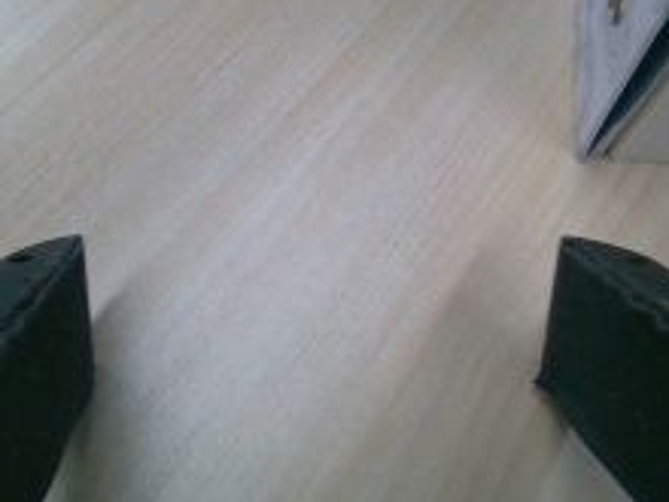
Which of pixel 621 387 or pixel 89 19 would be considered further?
pixel 89 19

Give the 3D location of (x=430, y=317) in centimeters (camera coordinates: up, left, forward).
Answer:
(-1.1, -1.6, 11.6)

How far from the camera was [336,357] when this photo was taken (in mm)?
110

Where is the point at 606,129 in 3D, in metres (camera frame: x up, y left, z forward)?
(0.022, -0.049, 0.127)

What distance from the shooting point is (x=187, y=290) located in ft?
0.370

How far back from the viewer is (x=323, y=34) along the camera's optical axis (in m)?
0.142

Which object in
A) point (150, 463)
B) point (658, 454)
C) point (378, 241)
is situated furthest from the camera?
point (378, 241)

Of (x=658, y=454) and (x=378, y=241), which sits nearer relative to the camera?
(x=658, y=454)

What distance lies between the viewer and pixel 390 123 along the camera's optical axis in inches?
5.25

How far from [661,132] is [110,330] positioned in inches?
4.12

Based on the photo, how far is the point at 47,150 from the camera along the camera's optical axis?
0.122 m

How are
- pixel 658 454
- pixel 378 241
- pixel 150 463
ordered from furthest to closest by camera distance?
1. pixel 378 241
2. pixel 150 463
3. pixel 658 454

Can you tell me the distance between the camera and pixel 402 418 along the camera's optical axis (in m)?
0.107

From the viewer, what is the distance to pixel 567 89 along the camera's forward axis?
0.465 ft

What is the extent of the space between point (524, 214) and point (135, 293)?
72 mm

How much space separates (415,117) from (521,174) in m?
0.023

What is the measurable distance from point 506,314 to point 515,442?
0.021 m

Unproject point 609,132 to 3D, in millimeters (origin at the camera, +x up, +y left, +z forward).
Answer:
(22, -50, 128)

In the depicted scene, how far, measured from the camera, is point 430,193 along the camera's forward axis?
0.416 feet

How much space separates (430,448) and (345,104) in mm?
68

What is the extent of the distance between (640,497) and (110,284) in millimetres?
83

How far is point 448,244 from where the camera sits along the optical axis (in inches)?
4.81

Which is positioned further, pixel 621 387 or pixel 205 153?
pixel 205 153
